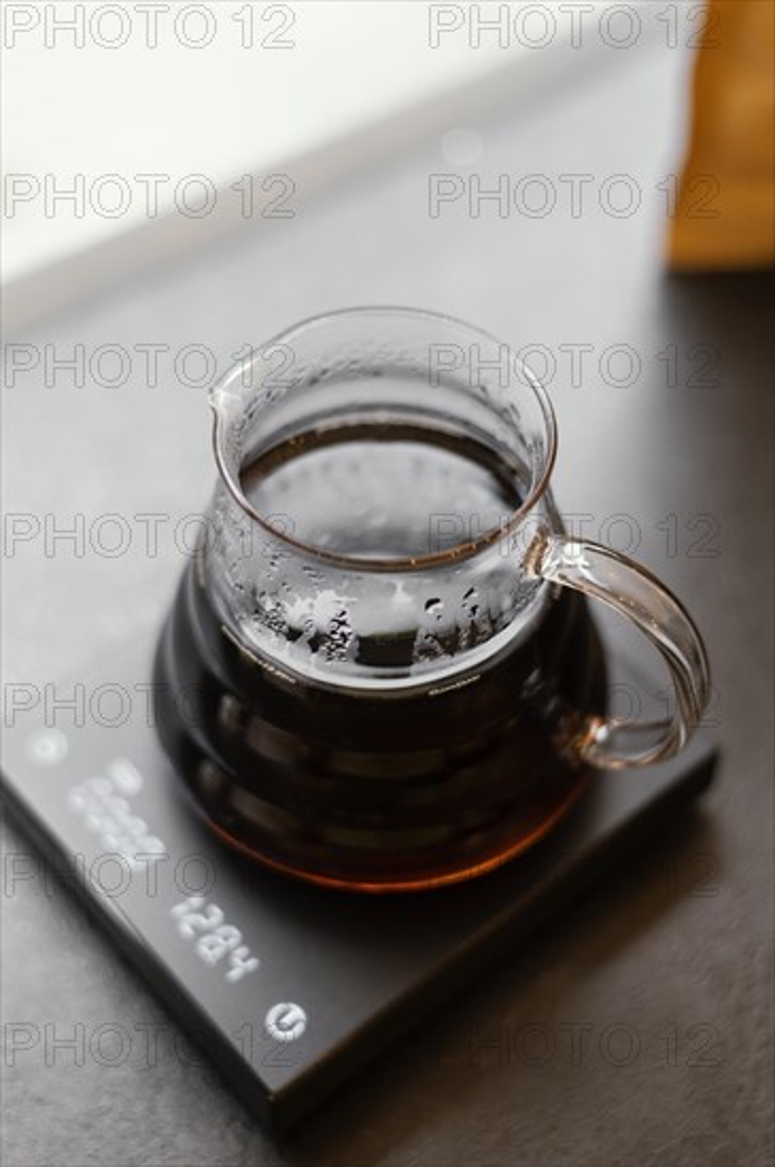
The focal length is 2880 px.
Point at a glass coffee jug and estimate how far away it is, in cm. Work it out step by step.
Location: (398, 614)
Opposite edges: (368, 308), (423, 885)
Span in pixels = √((423 - 368)² + (885 - 308)²) = 580 px
Real span ≈ 14.6 cm
Depth = focal length · real span / span in pixels = 2880 · 14.6 / 580 = 72.5 cm
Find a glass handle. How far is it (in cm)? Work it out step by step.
Location: (657, 629)
Opposite edges: (599, 544), (659, 760)
Span in pixels = √((659 - 599)² + (760 - 544)²) = 224 px
Real span ≈ 5.5 cm
Depth = focal length · real span / span in pixels = 2880 · 5.5 / 224 = 70.7 cm
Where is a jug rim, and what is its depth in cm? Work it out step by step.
Location: (391, 561)
Opposite edges: (213, 425), (548, 480)
Span in pixels = √((548 - 213)² + (480 - 425)²) = 339 px
Real span ≈ 8.0 cm
Depth = focal length · real span / span in pixels = 2880 · 8.0 / 339 = 68.0 cm
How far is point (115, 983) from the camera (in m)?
0.747
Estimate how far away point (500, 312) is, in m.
0.918
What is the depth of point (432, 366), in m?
0.750
